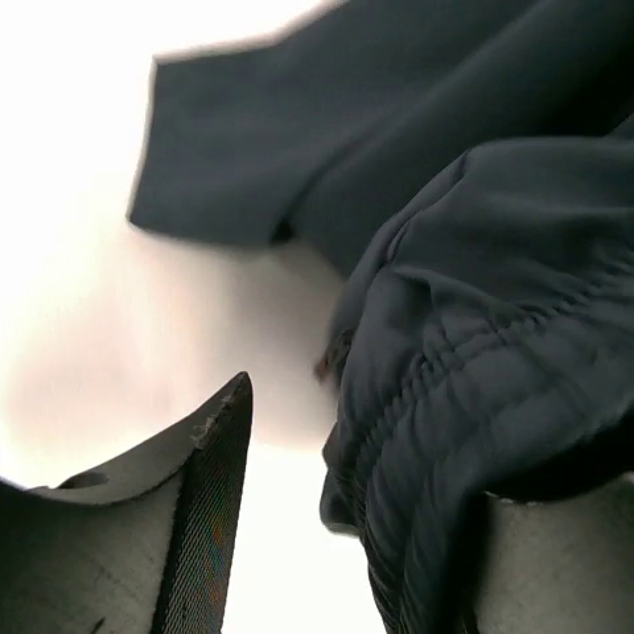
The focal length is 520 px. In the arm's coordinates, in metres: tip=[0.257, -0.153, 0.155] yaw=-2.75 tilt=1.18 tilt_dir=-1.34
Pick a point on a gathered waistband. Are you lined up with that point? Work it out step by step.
Gathered waistband: pixel (531, 304)
Spot straight below the gripper: (225, 421)
Gap right in the picture ≈ 0.019 m
Gap up in the picture ≈ 0.006 m
Picture right, in the arm's axes = (cos(yaw), sin(yaw)) = (cos(-2.75), sin(-2.75)) = (-0.924, -0.382)
Picture up, in the arm's axes = (-sin(yaw), cos(yaw)) = (0.382, -0.924)
Move = gap right × picture right + gap up × picture up = 0.019 × (-0.924, -0.382) + 0.006 × (0.382, -0.924) = (-0.015, -0.013) m
Target = tip + move = (0.257, -0.153) + (-0.015, -0.013) = (0.242, -0.166) m
Length of the move = √((-0.015)² + (-0.013)²) = 0.01985 m
Lined up (within 0.02 m)? 0.01985 < 0.02, so yes
